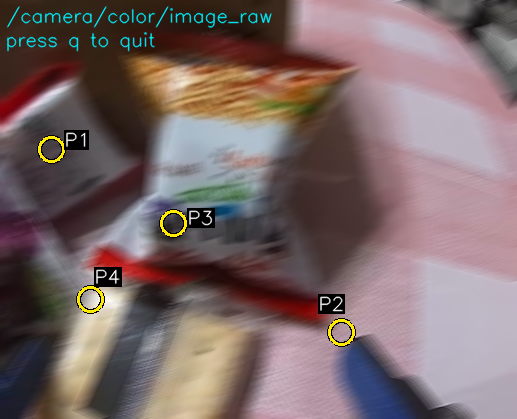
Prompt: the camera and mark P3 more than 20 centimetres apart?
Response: No

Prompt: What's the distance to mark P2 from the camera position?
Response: 13.6 centimetres

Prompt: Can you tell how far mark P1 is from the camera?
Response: 12.9 centimetres

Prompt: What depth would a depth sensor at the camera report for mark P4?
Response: 11.8 centimetres

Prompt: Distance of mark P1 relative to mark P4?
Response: 6.6 centimetres

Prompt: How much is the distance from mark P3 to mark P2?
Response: 8.0 centimetres

